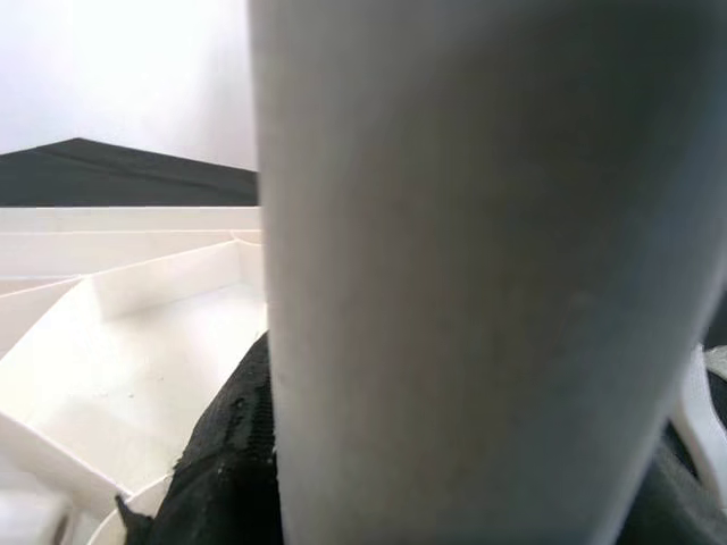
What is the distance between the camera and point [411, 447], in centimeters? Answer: 5.7 cm
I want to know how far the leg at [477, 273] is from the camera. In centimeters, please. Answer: 5.0 cm
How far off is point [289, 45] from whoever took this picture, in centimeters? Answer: 5.4 cm
